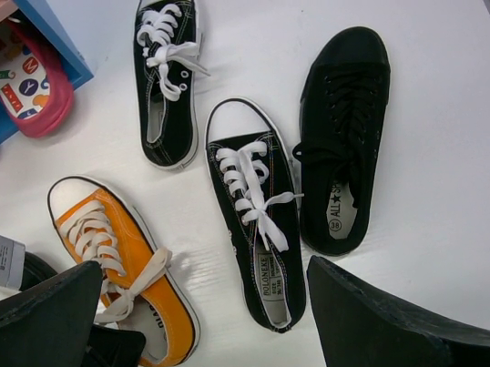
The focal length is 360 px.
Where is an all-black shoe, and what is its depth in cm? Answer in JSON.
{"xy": [344, 97], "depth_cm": 35.7}
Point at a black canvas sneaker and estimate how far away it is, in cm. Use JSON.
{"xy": [249, 170], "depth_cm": 32.5}
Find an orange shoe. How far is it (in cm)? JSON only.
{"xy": [99, 227], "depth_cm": 37.6}
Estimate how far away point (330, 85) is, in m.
0.372
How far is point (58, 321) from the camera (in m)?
0.109
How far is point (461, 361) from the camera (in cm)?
5.6
